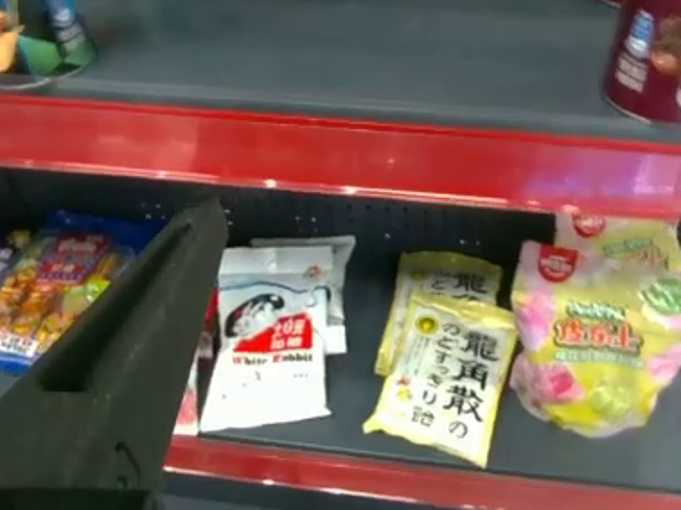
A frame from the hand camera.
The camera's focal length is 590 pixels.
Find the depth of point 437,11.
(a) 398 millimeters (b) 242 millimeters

a

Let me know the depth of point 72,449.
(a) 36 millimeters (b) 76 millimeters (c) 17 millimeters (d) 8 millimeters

b

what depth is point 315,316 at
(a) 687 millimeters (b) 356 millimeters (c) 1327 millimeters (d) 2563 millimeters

a

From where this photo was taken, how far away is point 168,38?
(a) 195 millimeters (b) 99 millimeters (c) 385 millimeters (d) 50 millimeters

c

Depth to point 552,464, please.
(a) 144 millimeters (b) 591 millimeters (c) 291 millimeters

b

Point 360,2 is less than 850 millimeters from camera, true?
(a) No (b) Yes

b

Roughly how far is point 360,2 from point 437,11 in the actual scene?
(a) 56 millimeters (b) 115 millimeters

a

